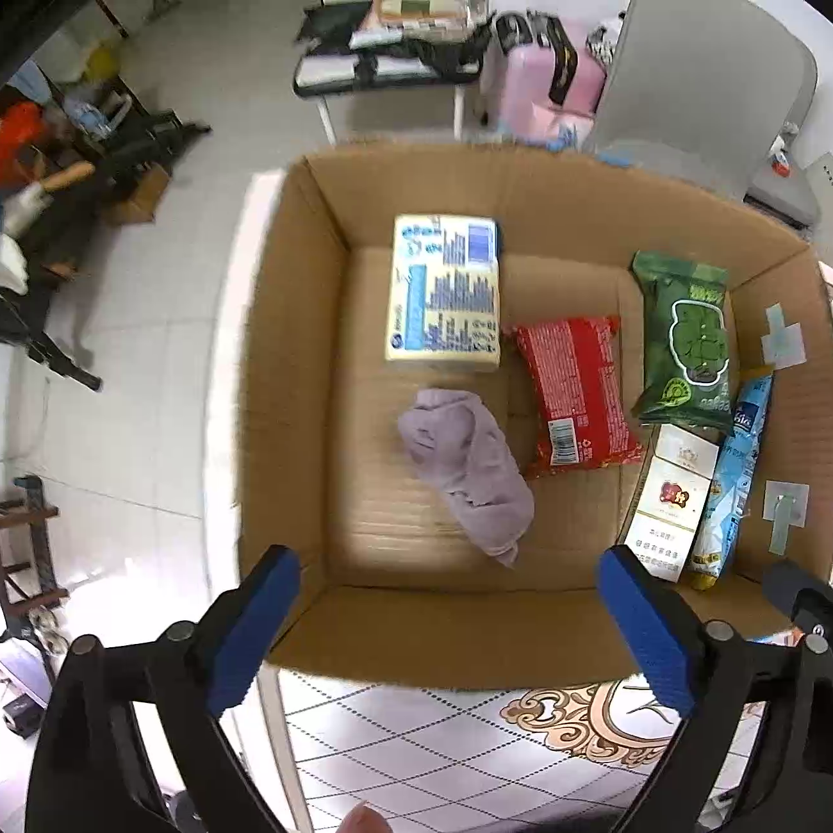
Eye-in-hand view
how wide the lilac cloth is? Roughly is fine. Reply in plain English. The span of the lilac cloth from edge to edge is 4 centimetres.
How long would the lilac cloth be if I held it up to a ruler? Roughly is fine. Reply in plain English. The real-world length of the lilac cloth comes to approximately 11 centimetres.
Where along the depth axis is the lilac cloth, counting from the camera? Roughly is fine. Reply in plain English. The camera depth at the lilac cloth is 21 centimetres.
